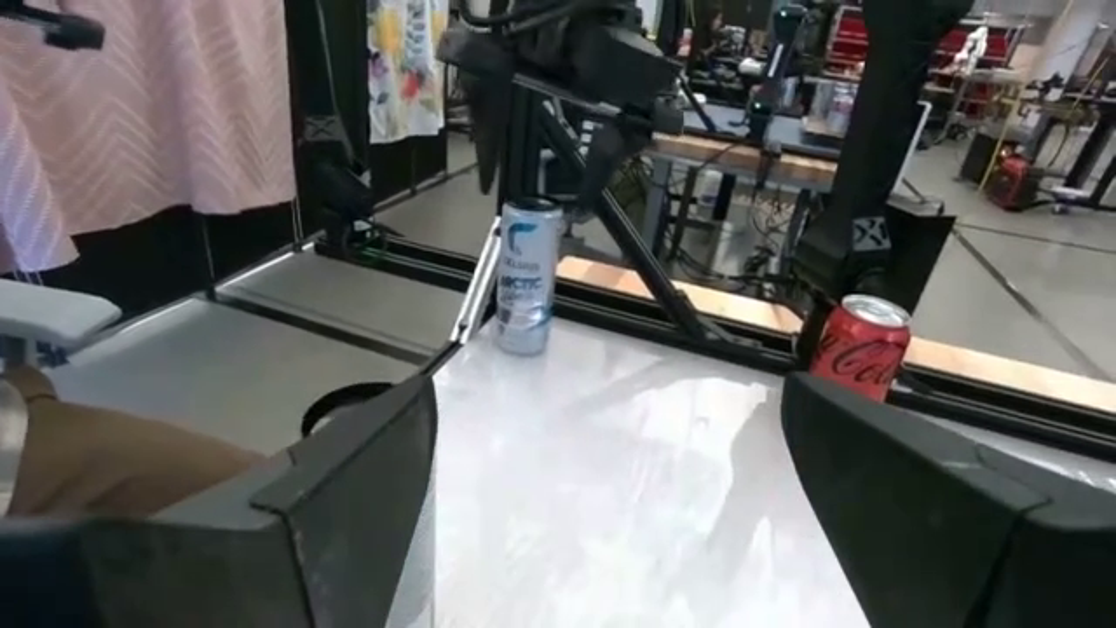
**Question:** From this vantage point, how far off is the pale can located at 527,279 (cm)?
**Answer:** 54.6

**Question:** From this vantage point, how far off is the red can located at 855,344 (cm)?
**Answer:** 47.0

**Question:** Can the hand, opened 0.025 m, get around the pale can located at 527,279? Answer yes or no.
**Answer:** no

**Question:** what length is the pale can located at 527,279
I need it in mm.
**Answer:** 156

